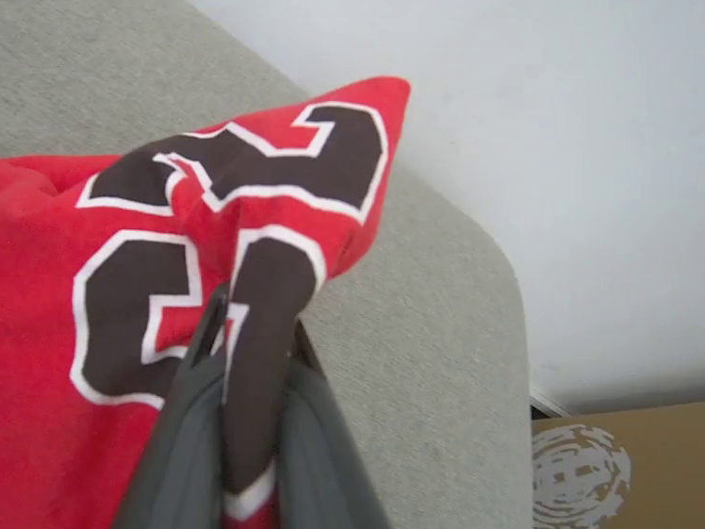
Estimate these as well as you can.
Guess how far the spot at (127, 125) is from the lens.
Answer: About 24.6 cm.
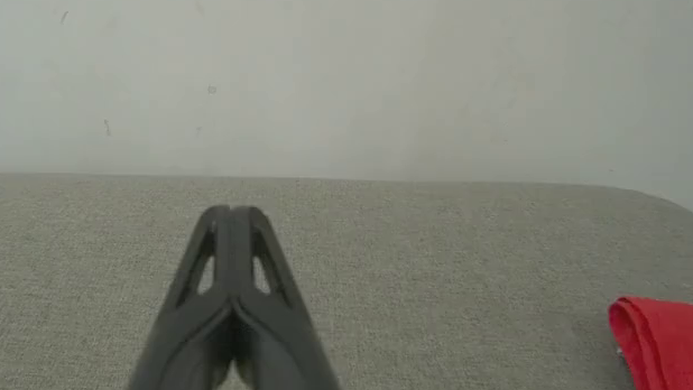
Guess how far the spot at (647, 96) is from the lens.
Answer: About 61.4 cm.
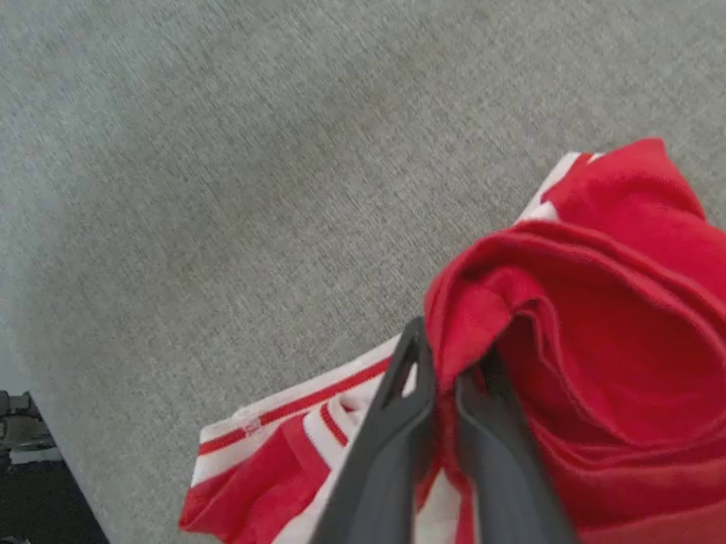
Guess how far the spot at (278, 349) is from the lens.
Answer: About 17.0 cm.
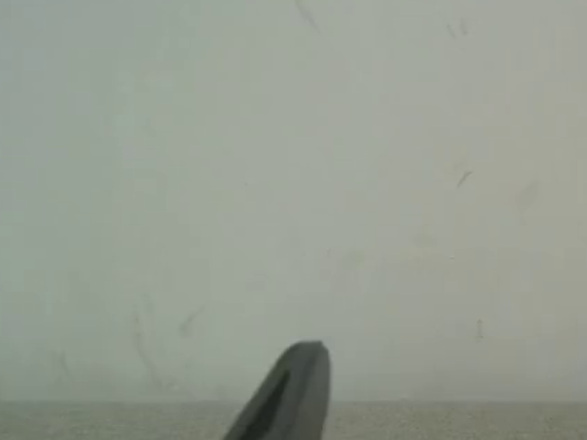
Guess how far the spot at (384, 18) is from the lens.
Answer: About 47.0 cm.
